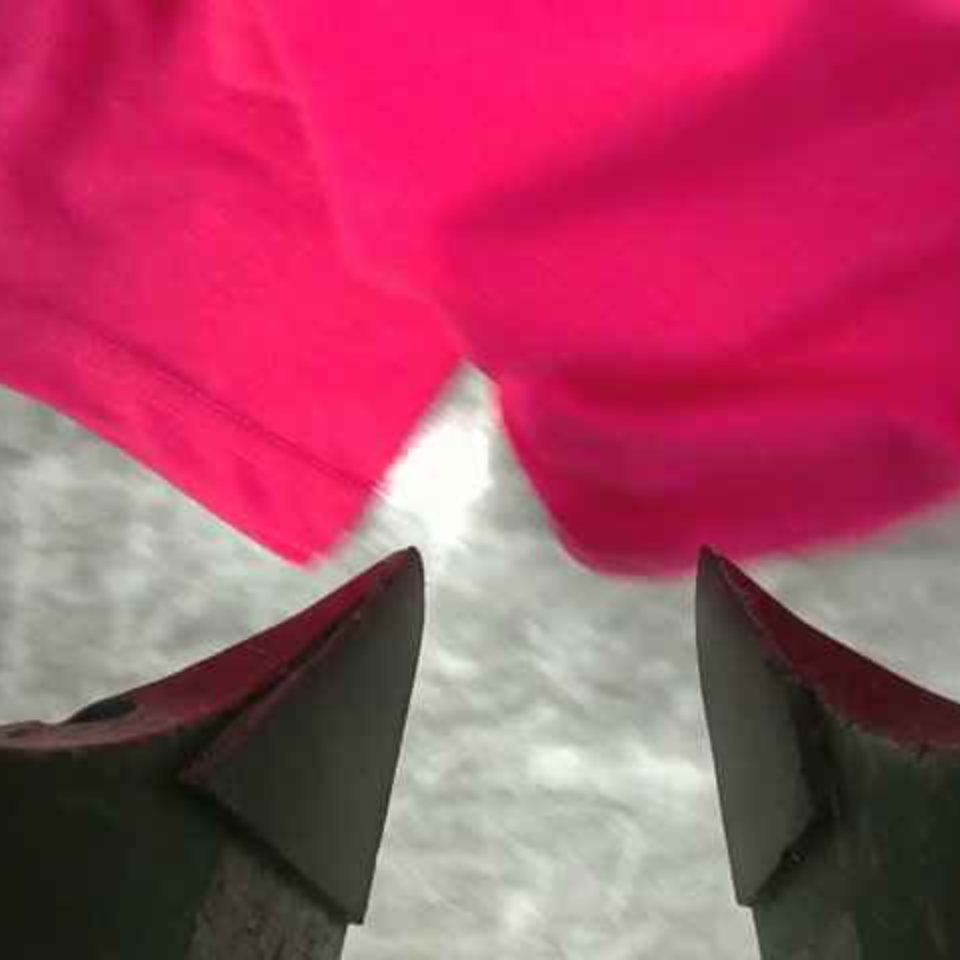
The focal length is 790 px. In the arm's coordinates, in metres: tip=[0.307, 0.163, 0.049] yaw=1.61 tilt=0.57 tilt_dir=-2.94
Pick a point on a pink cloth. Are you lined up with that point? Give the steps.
Pink cloth: at (779, 265)
Spot straight below the gripper: (579, 508)
Error right in the image: about 0.040 m
Error up in the image: about 0.055 m
Image right, in the arm's axes = (cos(yaw), sin(yaw)) = (cos(1.61), sin(1.61)) = (-0.039, 0.999)
Image up, in the arm's axes = (-sin(yaw), cos(yaw)) = (-0.999, -0.039)
Move = error right * image right + error up * image up = 0.040 * (-0.039, 0.999) + 0.055 * (-0.999, -0.039) = (-0.057, 0.038) m
New position = tip + move = (0.307, 0.163) + (-0.057, 0.038) = (0.250, 0.201) m
Distance to move = sqrt((-0.057)^2 + 0.038^2) = 0.069 m
Lined up (within 0.02 m)? 0.069 >= 0.02, so no
